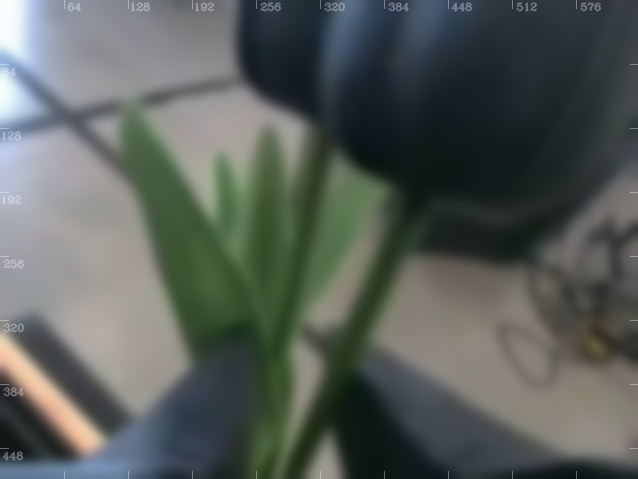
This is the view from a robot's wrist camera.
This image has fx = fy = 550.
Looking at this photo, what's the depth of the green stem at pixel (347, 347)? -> 9.1 centimeters.
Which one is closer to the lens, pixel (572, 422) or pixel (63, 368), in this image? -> Pixel (63, 368).
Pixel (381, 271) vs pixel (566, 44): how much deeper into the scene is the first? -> 2.5 centimeters.
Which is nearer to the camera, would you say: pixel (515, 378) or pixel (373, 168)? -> Pixel (373, 168).
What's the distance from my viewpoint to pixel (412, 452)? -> 6.8 centimeters.
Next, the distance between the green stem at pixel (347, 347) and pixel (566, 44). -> 5.3 centimeters.
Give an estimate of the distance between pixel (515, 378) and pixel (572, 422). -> 22.3 centimeters.
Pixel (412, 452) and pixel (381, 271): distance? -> 2.8 centimeters.
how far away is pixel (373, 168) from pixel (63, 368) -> 67.2 centimeters.
